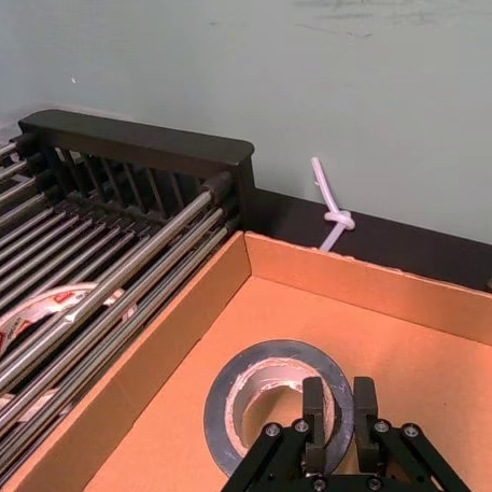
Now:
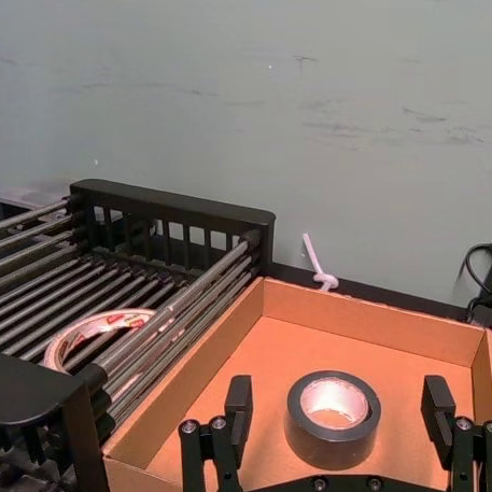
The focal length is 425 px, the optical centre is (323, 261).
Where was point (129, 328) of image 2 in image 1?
hidden
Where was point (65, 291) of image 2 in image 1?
[29, 253]
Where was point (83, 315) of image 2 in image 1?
[40, 288]
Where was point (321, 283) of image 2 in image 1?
[333, 224]
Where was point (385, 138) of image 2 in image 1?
[408, 12]
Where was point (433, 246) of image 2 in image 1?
[482, 170]
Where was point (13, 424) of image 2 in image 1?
out of view
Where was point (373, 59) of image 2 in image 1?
out of view
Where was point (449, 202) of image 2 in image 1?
out of view
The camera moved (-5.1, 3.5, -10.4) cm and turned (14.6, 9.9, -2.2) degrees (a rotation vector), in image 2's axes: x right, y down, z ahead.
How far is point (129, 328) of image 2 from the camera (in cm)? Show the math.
Match in image 1: hidden, so can't triangulate
Depth ≈ 34.1 cm
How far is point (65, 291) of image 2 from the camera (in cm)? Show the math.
Match in image 1: (29, 253)
Lens distortion: small
Corrected for the turn = (29, 253) rotated by (-14.6, -9.9, 2.2) degrees = (-108, 356)
Shift in x = -108 - 65 = -173 px
Pixels from centre = -108 - 323 = -431 px
Depth = (focal length * move right - pixels from centre * move ahead) / shift = (425 * (-5.1) - (-431) * (-10.4)) / (-173) = (-2167.5 - 4482.4) / (-173) = -6649.9 / (-173) = 38.4 cm
